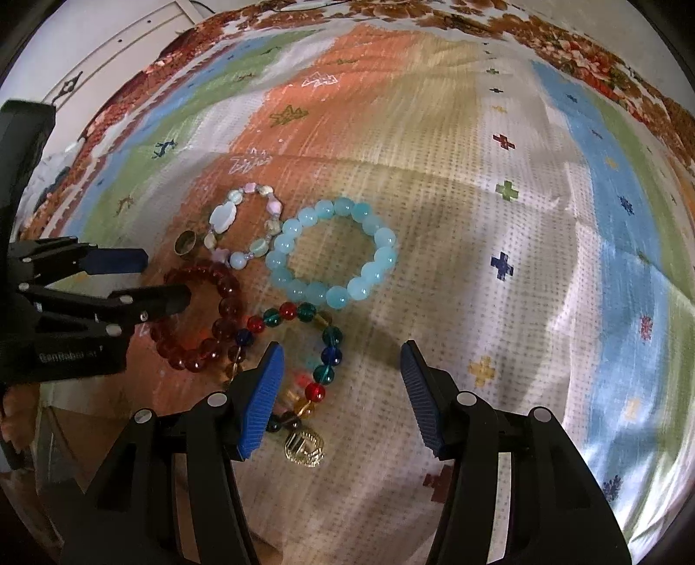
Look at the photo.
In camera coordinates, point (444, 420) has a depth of 6.9cm.
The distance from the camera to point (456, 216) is 14.1cm.
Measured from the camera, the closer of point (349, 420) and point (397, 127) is point (349, 420).
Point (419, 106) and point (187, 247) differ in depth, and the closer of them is point (187, 247).
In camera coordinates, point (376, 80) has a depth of 21.8cm.
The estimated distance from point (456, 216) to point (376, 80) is 19.3cm.
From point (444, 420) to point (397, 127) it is 19.5cm.
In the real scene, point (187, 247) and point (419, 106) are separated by 21.8cm, point to point.
